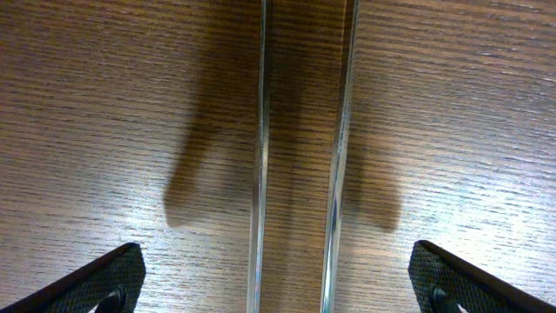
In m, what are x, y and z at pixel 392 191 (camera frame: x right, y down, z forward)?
(0.039, 0.012, 0.097)

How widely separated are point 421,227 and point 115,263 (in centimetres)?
10.2

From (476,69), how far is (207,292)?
128 mm

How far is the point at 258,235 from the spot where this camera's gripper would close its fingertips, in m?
0.014

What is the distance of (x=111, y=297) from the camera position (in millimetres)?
81

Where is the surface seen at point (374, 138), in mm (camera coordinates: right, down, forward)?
(31, -6, 90)

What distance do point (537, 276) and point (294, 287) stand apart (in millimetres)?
96

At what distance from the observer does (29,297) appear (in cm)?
6.1

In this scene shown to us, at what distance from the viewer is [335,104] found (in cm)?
8.6

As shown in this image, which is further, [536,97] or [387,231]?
[387,231]

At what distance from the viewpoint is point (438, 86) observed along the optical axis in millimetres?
82

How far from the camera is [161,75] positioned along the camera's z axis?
3.33 inches

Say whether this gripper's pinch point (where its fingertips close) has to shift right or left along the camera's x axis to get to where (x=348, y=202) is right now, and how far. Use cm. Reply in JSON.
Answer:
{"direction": "right", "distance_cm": 2.6}

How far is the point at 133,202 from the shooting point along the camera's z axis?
10.3 cm

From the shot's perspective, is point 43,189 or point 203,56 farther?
point 43,189

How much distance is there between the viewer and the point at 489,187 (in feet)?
0.313

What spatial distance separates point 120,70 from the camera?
0.084m

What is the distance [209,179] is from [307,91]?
1.75 inches

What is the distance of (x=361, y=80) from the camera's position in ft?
0.271

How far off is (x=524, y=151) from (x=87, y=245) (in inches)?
6.39

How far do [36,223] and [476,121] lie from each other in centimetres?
16.2

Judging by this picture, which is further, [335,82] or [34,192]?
[34,192]

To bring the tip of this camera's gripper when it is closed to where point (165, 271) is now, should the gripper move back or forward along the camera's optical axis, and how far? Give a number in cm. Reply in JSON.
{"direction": "forward", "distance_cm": 2.2}

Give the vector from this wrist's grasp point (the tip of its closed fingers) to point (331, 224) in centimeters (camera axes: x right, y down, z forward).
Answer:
(2.0, -0.9, 0.9)

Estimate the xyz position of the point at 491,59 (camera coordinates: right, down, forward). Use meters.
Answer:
(0.060, -0.028, 0.079)
